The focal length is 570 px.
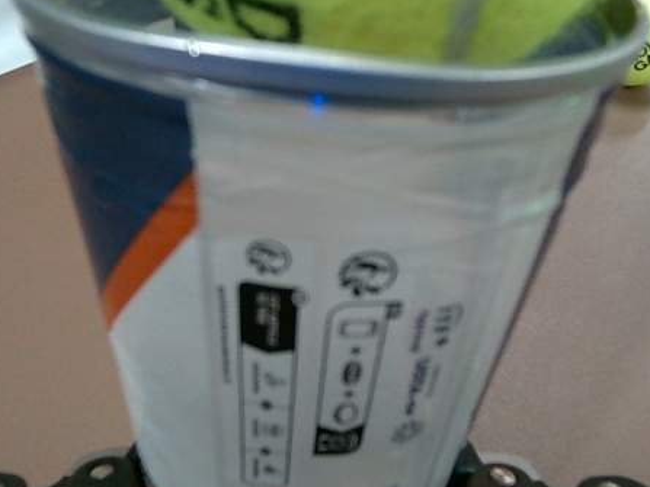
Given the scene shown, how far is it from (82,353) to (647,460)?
10.09 inches

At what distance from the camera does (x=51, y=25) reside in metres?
0.056

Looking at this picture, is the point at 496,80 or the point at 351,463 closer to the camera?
the point at 496,80

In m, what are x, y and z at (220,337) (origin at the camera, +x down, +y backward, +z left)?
(0.012, -0.072, 0.013)

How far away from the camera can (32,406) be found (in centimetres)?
25.4

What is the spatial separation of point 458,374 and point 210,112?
0.051 metres

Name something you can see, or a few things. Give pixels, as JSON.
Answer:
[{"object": "clear can", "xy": [339, 308]}]

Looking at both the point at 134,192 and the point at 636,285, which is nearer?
the point at 134,192

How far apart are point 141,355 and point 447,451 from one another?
5.4cm

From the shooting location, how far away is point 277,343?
0.071 m

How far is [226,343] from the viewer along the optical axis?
72 millimetres

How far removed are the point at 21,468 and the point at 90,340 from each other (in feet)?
0.205

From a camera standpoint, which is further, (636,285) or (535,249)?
(636,285)

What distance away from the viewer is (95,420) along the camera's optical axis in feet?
0.815

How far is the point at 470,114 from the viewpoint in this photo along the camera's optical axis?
0.055m

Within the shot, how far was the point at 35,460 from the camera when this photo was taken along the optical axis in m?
0.237

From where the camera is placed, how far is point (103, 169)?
0.064 metres

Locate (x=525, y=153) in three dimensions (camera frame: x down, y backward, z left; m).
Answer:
(-0.010, -0.061, -0.022)
